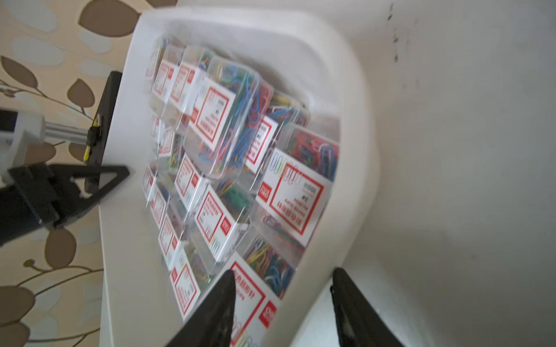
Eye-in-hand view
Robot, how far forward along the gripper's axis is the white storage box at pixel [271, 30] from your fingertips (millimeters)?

60 mm

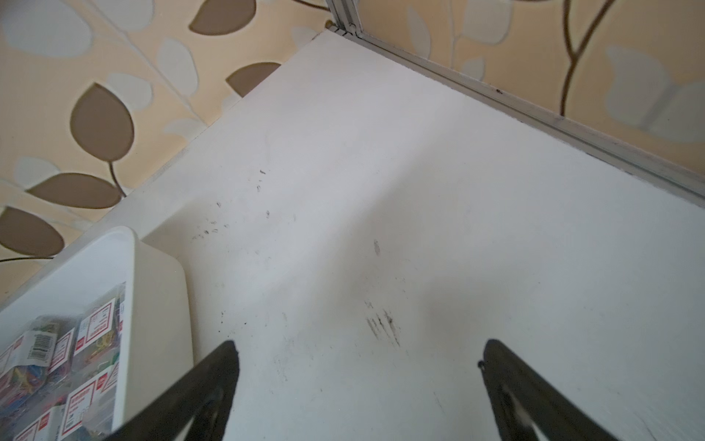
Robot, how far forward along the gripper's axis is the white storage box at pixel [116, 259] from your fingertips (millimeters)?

170 mm

